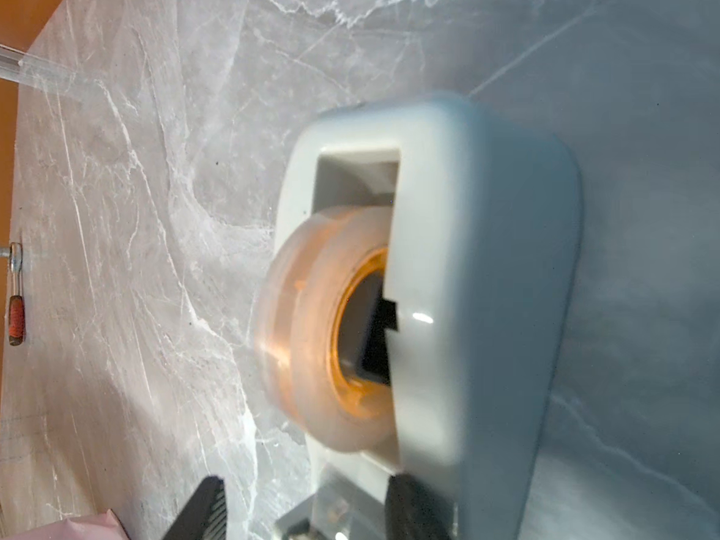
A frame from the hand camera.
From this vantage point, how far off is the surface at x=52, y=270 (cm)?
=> 43.5 centimeters
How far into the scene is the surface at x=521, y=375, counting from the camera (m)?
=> 0.095 meters
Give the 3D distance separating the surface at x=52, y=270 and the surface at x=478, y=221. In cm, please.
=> 52.3 centimeters
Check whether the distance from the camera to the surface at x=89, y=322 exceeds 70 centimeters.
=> no
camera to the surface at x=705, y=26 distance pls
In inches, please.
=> 3.7 inches
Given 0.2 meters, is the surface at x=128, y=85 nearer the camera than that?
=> no
